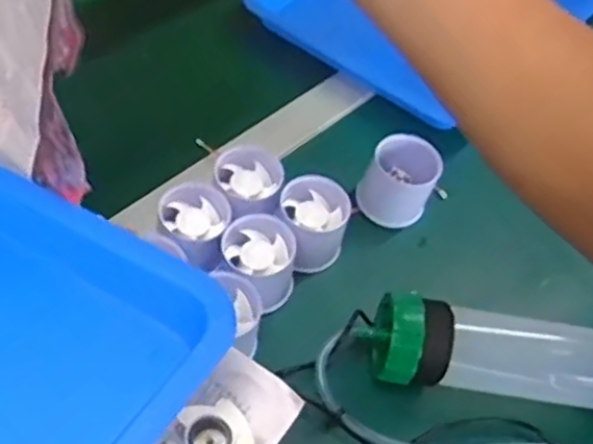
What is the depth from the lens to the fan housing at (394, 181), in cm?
58.5
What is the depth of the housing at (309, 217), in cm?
55.3
